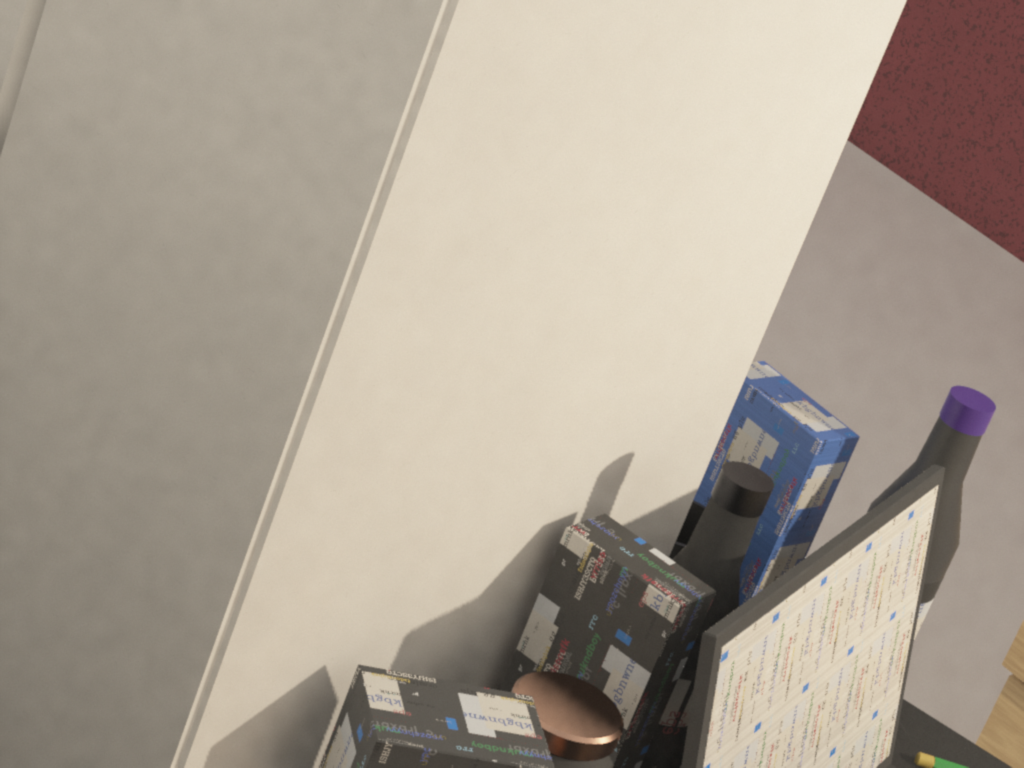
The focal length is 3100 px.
Q: Give me the depth of pixel column 462, row 288. Give it in m.
A: I'd say 1.43 m.
Q: Give me the depth of pixel column 464, row 419. Give it in m.
A: I'd say 1.51 m.
Q: Give me the depth of pixel column 31, row 507. Give it in m.
A: I'd say 1.48 m.
